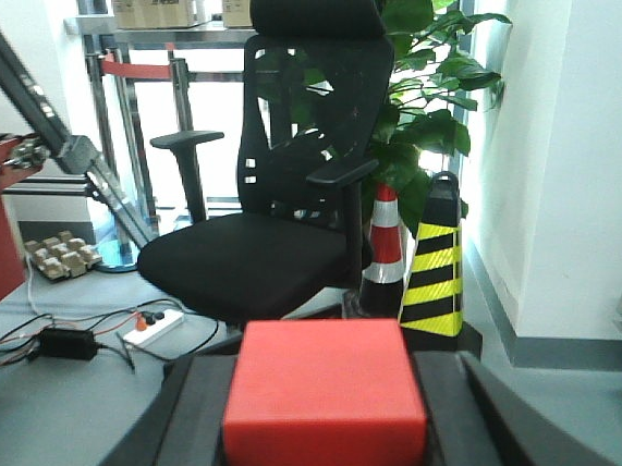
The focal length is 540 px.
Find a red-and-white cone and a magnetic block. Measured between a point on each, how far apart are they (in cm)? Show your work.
Red-and-white cone: at (381, 278), depth ≈ 181.8 cm
Magnetic block: at (326, 421), depth ≈ 7.8 cm
Difference in the image plane ≈ 23.7 cm
Depth difference = 181.8 - 7.8 = 174.0 cm
Straight-line distance = sqrt(difference in the image plane^2 + depth difference^2) = sqrt(23.7^2 + 174.0^2) = 175.6 cm
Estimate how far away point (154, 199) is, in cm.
213.7
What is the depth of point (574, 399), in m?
1.464
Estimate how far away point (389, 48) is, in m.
1.343
